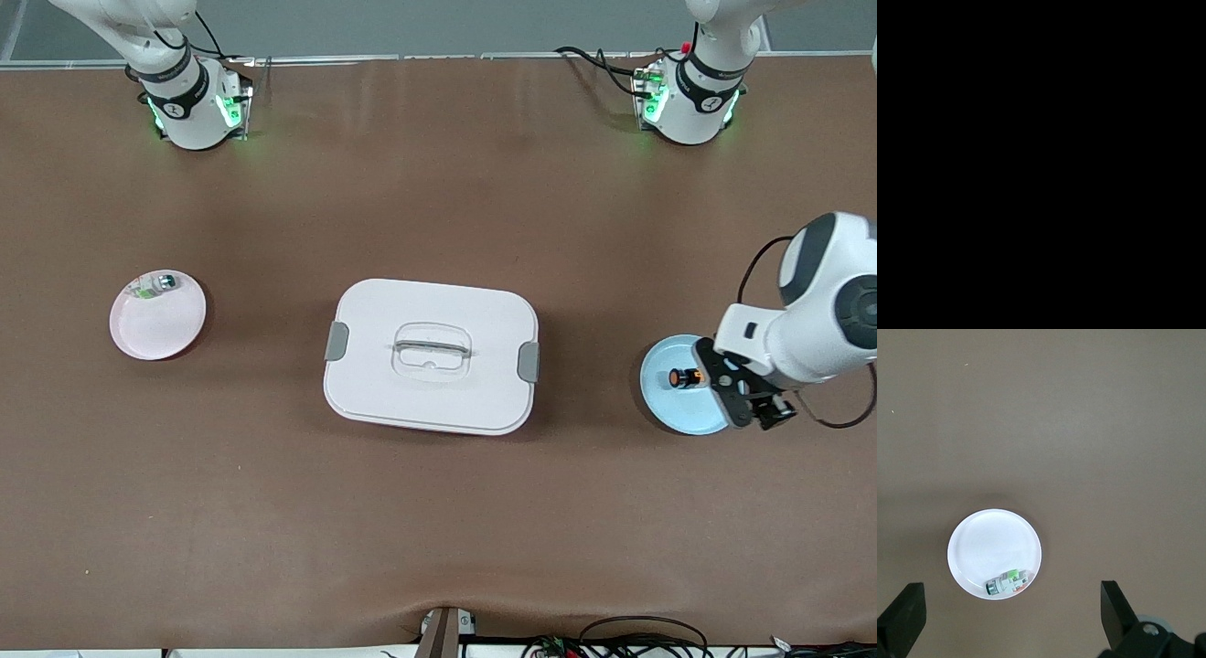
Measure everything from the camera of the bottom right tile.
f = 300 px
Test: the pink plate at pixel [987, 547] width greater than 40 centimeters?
No
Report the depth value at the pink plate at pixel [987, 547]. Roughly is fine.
~60 centimeters
